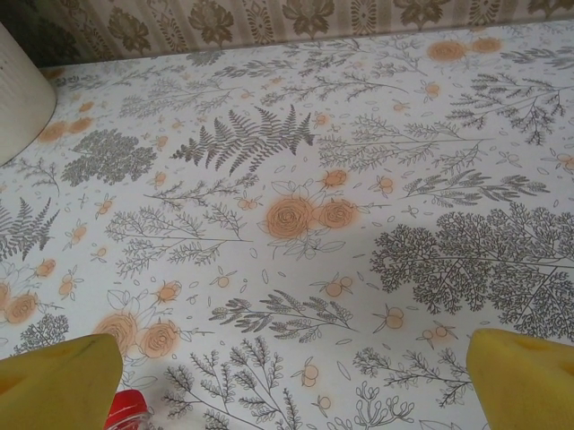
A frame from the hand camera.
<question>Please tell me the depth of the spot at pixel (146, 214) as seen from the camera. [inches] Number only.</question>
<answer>13.5</answer>
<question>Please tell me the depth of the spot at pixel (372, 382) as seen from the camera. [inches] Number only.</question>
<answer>8.7</answer>
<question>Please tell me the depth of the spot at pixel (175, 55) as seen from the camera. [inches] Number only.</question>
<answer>19.9</answer>
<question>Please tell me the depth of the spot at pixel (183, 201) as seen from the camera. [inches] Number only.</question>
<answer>13.5</answer>
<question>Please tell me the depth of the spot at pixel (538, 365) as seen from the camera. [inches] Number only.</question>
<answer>2.7</answer>
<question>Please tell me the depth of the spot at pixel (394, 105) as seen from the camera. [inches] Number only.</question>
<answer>14.0</answer>
